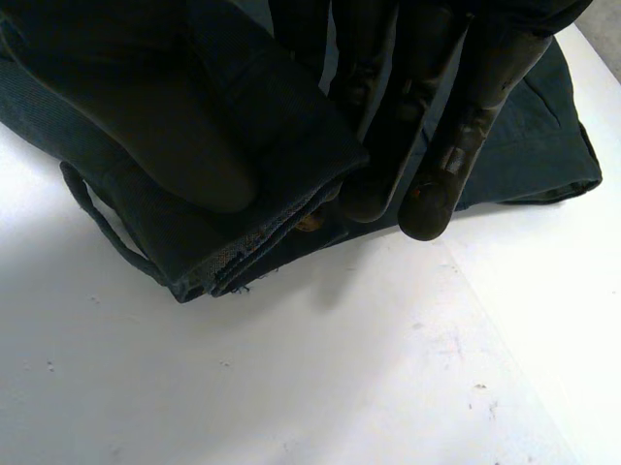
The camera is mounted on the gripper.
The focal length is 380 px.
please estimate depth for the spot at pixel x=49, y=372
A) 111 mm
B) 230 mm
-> A) 111 mm
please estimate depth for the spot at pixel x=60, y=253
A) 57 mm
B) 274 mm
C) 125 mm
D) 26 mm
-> C) 125 mm
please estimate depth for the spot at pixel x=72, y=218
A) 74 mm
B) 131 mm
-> B) 131 mm
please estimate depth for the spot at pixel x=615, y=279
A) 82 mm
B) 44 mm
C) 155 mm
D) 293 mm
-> D) 293 mm
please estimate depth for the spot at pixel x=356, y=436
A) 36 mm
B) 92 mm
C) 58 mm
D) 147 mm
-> D) 147 mm
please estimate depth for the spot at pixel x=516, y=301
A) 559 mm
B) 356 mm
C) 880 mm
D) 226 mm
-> D) 226 mm
